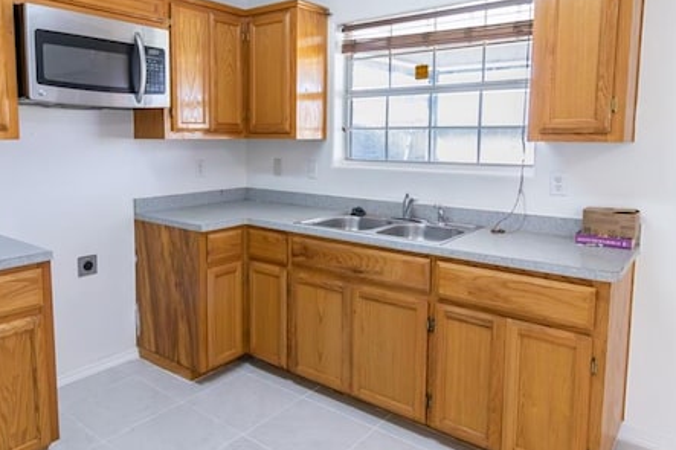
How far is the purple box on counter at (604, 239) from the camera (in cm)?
221.9
